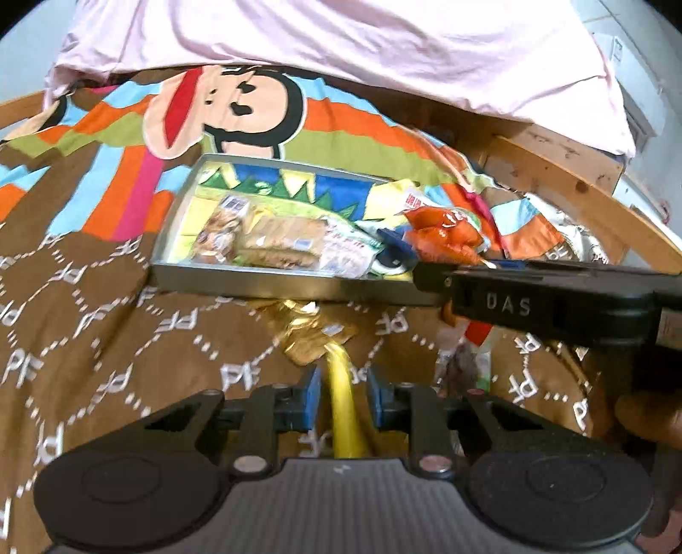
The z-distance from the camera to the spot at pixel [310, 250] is 0.285 metres.
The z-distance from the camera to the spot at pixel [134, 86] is 0.423 metres.
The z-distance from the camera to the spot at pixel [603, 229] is 0.399 metres.
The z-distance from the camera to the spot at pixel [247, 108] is 0.462 metres.
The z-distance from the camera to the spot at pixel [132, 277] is 0.237 metres.
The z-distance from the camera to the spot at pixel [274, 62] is 0.508 metres.
